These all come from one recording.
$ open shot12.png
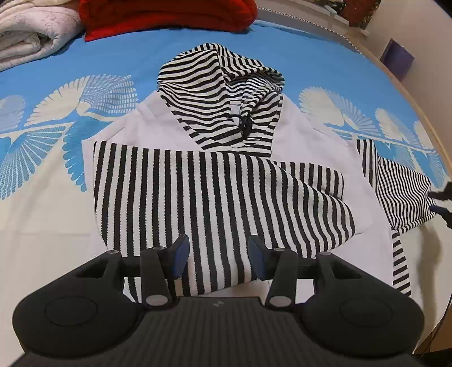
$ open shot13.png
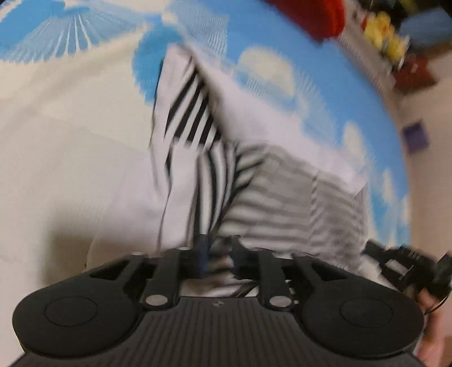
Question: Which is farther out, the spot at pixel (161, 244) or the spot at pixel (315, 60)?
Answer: It would be the spot at pixel (315, 60).

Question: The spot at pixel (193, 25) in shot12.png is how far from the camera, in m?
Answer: It's about 0.528 metres away.

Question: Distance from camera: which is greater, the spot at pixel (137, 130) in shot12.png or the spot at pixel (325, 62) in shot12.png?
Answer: The spot at pixel (325, 62) in shot12.png, I'd say.

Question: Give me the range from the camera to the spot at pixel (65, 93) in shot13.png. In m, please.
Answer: 0.159 metres.

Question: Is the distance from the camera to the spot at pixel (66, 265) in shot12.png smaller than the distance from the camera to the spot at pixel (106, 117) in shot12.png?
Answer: Yes

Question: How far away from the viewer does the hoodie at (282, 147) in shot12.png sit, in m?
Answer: 0.334 metres, roughly.

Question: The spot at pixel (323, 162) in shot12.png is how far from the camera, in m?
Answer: Estimated at 0.331 metres.

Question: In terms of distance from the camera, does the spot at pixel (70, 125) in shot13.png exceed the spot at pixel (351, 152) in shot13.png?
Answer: No

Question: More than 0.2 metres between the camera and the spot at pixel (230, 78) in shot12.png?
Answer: Yes

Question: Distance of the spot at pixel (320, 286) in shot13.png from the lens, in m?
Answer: I'd say 0.064 metres.

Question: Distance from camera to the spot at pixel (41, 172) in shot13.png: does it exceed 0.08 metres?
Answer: Yes

